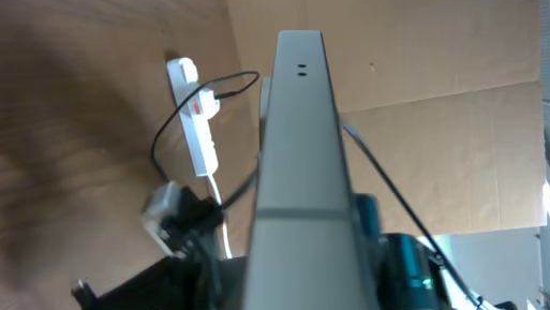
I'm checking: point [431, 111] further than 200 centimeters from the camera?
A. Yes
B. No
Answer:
B
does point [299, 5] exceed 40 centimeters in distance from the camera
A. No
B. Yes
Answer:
B
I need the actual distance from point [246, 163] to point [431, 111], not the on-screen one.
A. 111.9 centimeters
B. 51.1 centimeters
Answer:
B
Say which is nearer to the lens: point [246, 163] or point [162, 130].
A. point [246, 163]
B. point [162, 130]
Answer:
B
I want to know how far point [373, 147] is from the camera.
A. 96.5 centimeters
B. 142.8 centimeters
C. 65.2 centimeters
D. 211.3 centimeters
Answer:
A
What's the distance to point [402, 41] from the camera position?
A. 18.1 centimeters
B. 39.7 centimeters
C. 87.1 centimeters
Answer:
C
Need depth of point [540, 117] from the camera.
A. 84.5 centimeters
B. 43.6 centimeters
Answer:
A
